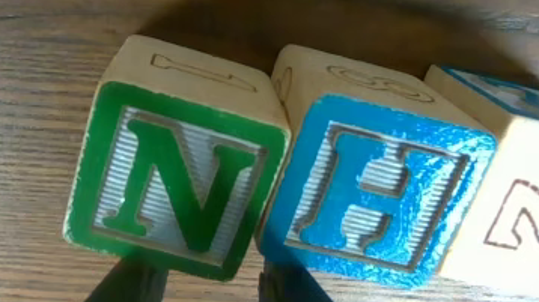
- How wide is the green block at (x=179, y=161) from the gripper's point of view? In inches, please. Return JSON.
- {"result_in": 1.1}
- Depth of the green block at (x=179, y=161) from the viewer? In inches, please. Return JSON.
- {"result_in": 2.8}
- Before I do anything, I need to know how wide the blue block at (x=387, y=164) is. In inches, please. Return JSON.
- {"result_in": 1.1}
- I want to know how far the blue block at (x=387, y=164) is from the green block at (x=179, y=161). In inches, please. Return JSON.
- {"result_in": 1.2}
